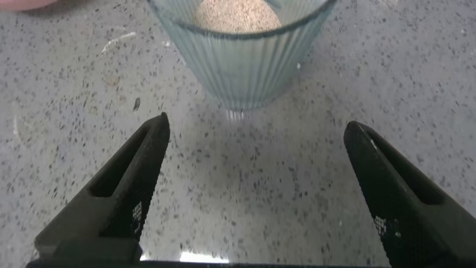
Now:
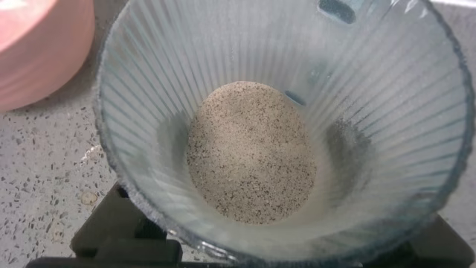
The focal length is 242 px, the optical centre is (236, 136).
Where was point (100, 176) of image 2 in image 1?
[119, 64]
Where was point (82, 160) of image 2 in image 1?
[102, 52]
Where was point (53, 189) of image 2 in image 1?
[83, 75]
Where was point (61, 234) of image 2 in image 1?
[95, 107]
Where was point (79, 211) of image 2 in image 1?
[106, 91]
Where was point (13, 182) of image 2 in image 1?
[50, 72]
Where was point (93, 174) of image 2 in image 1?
[113, 62]
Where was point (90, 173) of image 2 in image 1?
[110, 61]
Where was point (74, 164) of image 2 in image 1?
[97, 55]
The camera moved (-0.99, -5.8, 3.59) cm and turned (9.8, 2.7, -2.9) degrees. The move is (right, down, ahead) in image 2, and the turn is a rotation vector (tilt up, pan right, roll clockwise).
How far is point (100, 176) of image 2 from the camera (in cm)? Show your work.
Same point in image 1: (119, 64)
Lens distortion: small
With the camera's turn undone = (119, 64) rotated by (-9.8, -2.7, 2.9) degrees = (112, 100)
Disparity in y = 100 - 176 = -76 px
Pixels from centre = 100 - 136 = -36 px
Depth = (focal length × move down - pixels from centre × move ahead) / disparity = (242 × (-5.8) - (-36) × 3.59) / (-76) = (-1403.6 - (-129.24)) / (-76) = -1274.36 / (-76) = 16.8 cm
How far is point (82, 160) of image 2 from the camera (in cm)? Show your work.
Same point in image 1: (102, 52)
Lens distortion: small
With the camera's turn undone = (102, 52) rotated by (-9.8, -2.7, 2.9) degrees = (97, 88)
Disparity in y = 88 - 160 = -72 px
Pixels from centre = 88 - 136 = -48 px
Depth = (focal length × move down - pixels from centre × move ahead) / disparity = (242 × (-5.8) - (-48) × 3.59) / (-72) = (-1403.6 - (-172.32)) / (-72) = -1231.28 / (-72) = 17.1 cm
